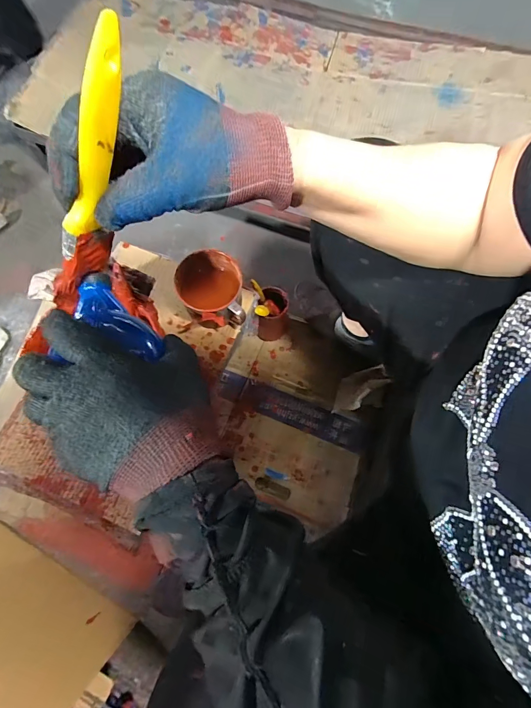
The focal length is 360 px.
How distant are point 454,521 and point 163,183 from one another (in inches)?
11.11

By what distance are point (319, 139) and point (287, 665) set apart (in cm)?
31.7

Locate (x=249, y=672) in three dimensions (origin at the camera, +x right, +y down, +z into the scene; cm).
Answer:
(-0.8, 15.6, 17.5)

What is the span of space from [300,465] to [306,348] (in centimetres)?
24.7

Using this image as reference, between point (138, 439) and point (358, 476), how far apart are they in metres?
0.582

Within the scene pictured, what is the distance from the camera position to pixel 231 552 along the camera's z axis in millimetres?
200

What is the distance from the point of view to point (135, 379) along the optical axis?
0.220 meters

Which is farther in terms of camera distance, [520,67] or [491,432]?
[520,67]

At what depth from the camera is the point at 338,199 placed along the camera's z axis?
262 mm

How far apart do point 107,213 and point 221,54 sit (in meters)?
1.032

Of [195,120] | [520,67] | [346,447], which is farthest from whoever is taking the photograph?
[520,67]

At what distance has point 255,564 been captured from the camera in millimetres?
198

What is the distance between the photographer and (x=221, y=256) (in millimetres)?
520

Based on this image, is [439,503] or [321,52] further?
[321,52]

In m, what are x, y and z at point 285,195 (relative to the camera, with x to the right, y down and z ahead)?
(0.013, -0.105, 0.237)

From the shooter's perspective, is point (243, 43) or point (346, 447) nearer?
point (346, 447)

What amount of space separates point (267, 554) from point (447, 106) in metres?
1.094

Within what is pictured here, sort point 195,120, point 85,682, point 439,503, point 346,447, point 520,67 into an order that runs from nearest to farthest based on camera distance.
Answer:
1. point 195,120
2. point 439,503
3. point 85,682
4. point 346,447
5. point 520,67

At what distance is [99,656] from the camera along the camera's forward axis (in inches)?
21.66

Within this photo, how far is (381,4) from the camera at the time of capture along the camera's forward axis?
4.154 feet

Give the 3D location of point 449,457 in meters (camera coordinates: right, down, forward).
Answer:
(0.135, 0.076, 0.263)

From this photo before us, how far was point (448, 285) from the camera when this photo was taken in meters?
0.368

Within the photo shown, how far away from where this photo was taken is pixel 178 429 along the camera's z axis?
0.718ft
